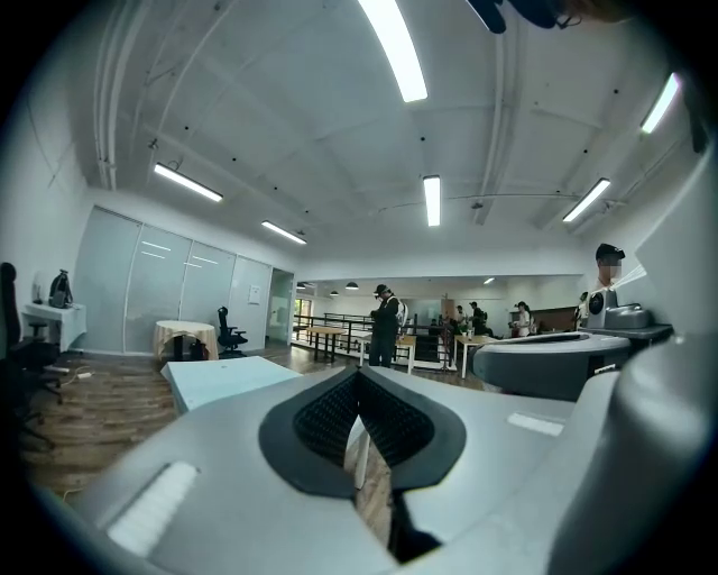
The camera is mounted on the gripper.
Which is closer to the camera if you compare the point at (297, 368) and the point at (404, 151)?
the point at (404, 151)
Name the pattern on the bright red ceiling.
The ceiling is white, not red.
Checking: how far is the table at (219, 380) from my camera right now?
about 2.5 feet
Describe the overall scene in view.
This is a wide fisheye view of a large indoor workspace with a white ceiling, bright strip lights and a wood-look floor. Several people are standing beyond the gripper, among tables and office chairs. Frosted or glass-like panels line the wall on the left.
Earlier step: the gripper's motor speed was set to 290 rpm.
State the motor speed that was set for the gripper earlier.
290 rpm
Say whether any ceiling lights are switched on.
Yes, several are on.
